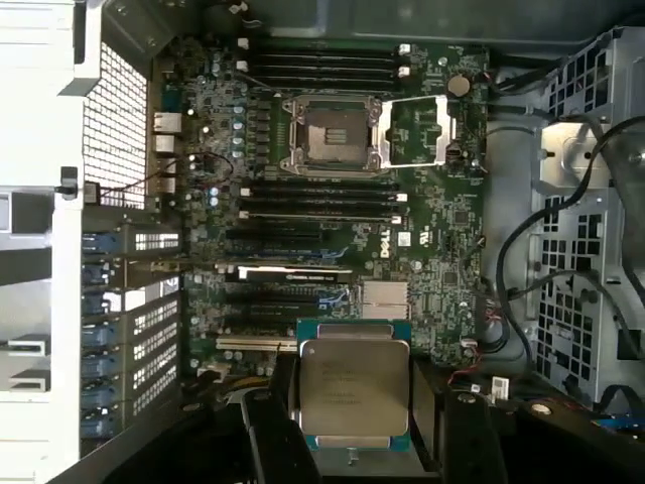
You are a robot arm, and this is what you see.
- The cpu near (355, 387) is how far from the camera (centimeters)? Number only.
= 15.6
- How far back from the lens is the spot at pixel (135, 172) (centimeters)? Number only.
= 32.0
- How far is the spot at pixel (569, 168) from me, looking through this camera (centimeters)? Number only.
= 30.1
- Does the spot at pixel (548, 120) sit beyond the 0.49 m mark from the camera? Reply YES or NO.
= NO
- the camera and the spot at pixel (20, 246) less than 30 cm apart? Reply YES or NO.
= NO
